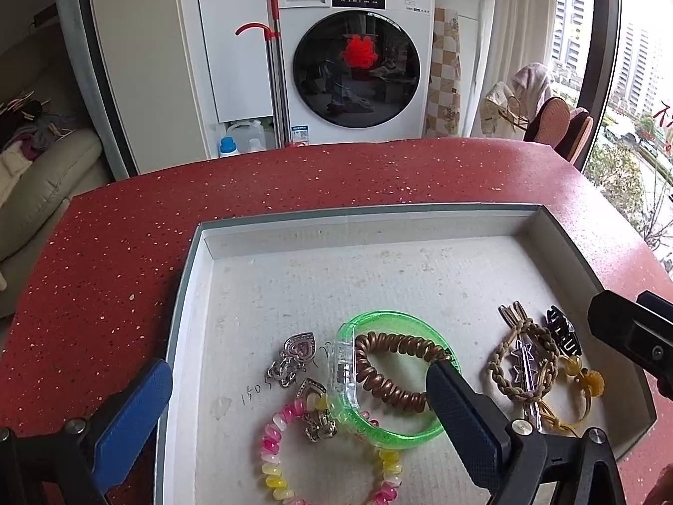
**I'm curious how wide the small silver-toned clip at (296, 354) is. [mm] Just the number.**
17

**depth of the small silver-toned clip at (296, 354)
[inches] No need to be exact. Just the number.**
6

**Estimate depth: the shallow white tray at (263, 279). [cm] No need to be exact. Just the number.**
21

